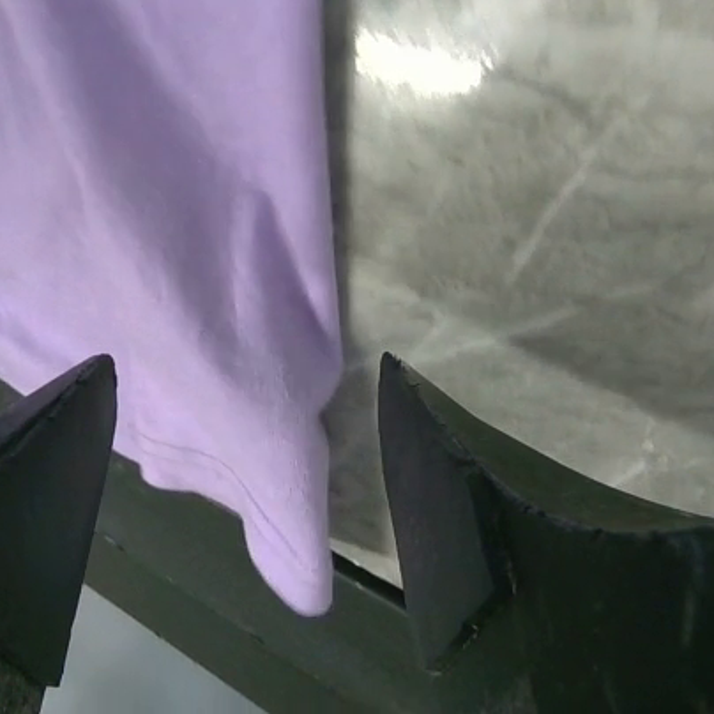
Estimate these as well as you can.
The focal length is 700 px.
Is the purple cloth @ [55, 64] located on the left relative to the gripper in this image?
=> Yes
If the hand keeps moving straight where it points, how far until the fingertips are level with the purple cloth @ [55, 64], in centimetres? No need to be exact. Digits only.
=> 9
